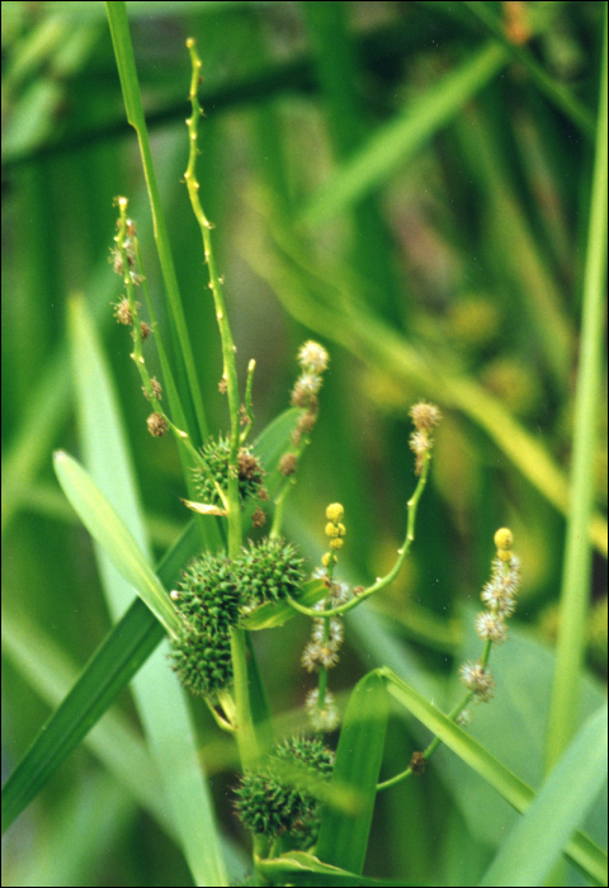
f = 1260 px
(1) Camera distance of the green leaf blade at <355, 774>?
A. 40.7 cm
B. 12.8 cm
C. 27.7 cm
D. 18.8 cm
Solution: C
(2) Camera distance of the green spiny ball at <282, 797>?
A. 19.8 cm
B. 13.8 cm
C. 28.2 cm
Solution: C
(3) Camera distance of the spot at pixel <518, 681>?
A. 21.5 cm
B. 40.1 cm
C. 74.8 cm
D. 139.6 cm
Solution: B
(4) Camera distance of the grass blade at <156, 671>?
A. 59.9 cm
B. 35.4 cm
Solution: B
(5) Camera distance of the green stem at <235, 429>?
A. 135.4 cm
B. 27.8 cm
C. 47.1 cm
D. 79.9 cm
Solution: B
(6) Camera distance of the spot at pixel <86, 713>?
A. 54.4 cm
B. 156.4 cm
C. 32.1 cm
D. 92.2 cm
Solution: C
